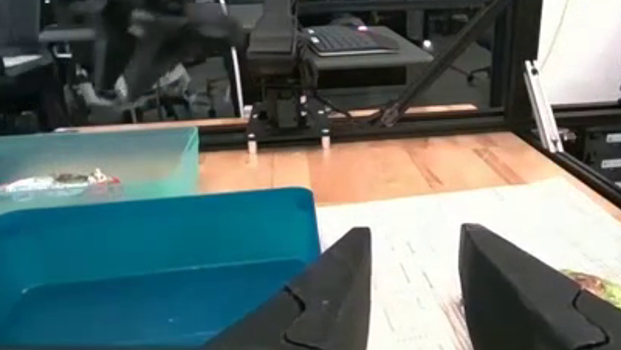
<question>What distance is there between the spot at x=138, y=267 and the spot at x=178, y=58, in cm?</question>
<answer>20.1 cm.</answer>
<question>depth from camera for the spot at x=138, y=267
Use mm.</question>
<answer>468 mm.</answer>
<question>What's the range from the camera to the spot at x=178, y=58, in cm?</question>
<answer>50.6 cm.</answer>
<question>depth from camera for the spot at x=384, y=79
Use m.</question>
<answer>1.124 m.</answer>
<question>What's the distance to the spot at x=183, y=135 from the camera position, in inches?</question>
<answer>27.5 in.</answer>
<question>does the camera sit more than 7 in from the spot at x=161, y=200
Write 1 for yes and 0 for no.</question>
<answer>1</answer>
